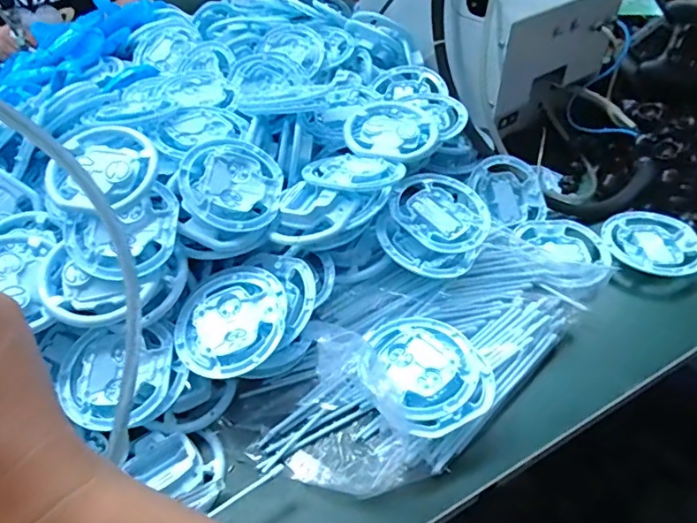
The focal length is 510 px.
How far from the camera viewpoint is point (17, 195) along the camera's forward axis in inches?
19.79

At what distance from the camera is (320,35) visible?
723 mm

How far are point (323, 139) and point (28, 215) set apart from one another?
0.33 m

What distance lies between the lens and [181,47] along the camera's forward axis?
2.371 feet

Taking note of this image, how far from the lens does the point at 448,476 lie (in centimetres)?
44.4

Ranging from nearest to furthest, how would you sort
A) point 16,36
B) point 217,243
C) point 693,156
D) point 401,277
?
point 217,243 < point 401,277 < point 693,156 < point 16,36

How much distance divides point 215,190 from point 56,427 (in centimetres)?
34.3

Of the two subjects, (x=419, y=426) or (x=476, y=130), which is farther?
(x=476, y=130)

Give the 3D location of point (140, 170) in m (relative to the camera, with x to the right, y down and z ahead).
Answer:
(-0.201, -0.088, 0.480)

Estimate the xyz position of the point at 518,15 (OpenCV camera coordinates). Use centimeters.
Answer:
(19.9, -28.9, 62.2)

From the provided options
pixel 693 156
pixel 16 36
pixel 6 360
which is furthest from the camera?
pixel 16 36

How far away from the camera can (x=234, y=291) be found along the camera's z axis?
0.48 metres

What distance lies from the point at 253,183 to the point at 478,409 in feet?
0.98

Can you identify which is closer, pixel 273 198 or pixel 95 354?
pixel 95 354

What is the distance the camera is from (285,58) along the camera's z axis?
2.221ft

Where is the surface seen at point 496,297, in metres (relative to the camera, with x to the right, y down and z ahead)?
(0.154, 0.038, 0.555)

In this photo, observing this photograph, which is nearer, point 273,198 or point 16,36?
point 273,198

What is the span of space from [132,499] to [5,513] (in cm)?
3.9

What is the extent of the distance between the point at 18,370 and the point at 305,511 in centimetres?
31.7

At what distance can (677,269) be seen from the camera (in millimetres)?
589

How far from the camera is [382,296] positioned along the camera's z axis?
541 mm

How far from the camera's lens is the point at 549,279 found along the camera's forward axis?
0.57 meters

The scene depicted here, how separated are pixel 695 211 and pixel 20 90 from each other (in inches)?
34.12
